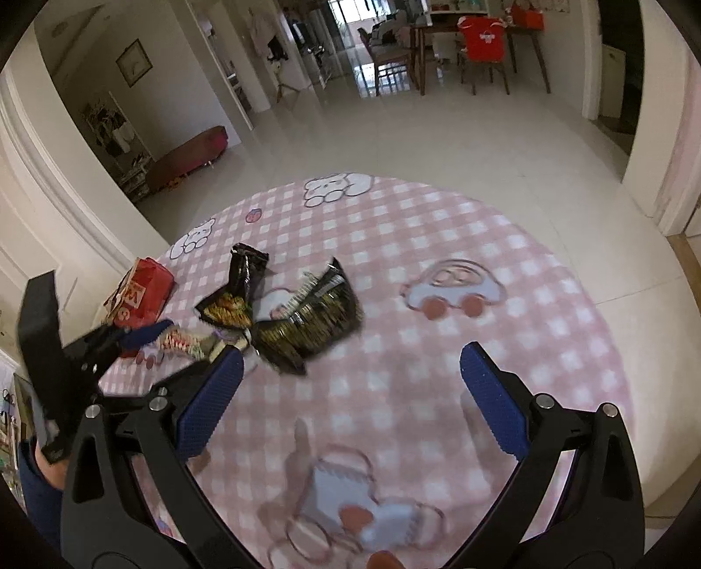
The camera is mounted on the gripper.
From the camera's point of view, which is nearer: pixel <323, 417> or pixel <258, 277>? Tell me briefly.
Looks like pixel <323, 417>.
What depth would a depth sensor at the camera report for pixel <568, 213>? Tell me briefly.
Close to 98.2 cm.
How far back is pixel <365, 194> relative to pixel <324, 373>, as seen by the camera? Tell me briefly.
9.1 cm more distance.
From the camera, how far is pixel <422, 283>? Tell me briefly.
Around 17.6 cm.
